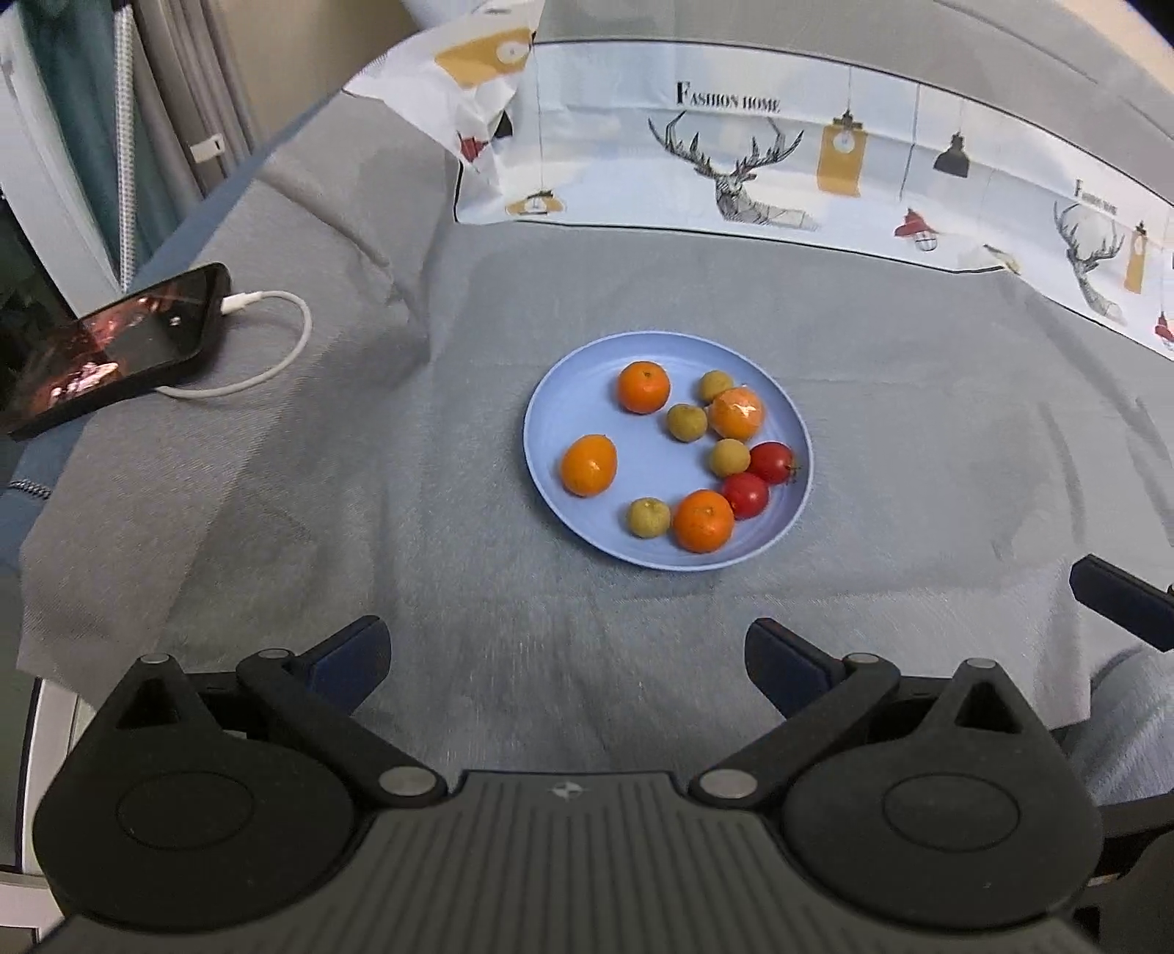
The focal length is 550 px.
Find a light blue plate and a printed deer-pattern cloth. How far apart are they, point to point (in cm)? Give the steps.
Light blue plate: pixel (573, 397), depth: about 37.3 cm
Printed deer-pattern cloth: pixel (771, 162), depth: about 53.8 cm
Gap across the image: about 40.6 cm
Depth gap = 53.8 - 37.3 = 16.5 cm
Distance = sqrt(gap across the image^2 + depth gap^2) = sqrt(40.6^2 + 16.5^2) = 43.8 cm
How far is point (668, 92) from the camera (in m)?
0.485
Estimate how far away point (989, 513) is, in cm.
32.7
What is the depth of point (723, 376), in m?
0.369
